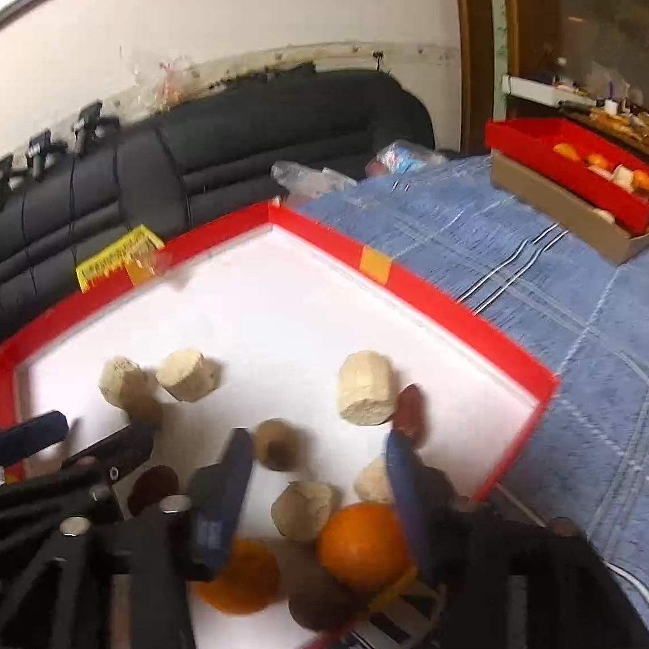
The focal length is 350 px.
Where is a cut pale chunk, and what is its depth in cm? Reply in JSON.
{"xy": [367, 399], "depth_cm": 14.8}
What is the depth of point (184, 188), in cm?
88.6
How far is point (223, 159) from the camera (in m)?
0.888
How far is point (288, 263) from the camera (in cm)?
25.4
